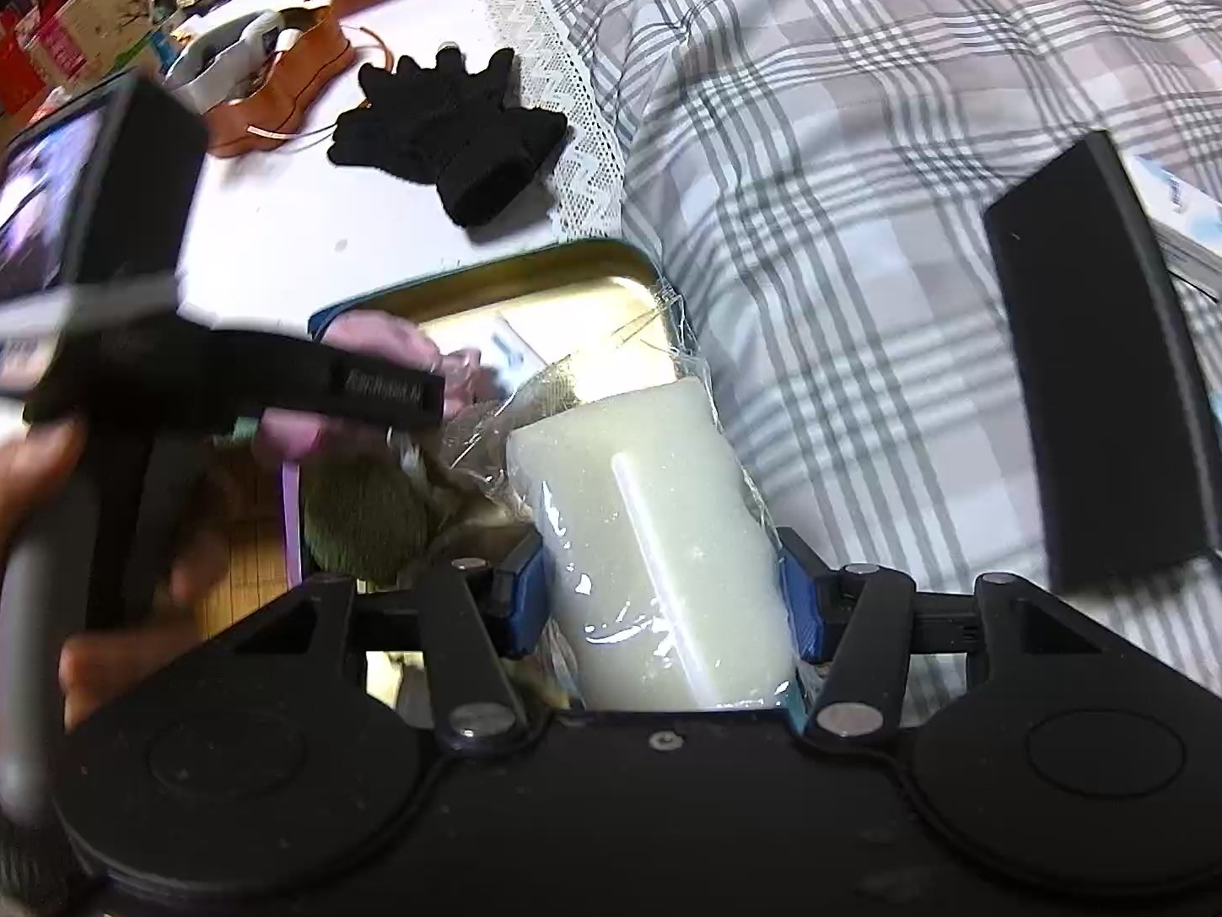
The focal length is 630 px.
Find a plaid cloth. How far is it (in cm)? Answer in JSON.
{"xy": [824, 56], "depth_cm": 30.1}
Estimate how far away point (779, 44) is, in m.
0.311
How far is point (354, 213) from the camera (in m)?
0.405
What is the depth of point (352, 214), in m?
0.405
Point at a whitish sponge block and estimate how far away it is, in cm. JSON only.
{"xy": [664, 601], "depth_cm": 11.6}
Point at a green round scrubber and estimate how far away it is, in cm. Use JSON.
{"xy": [365, 520], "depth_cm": 25.0}
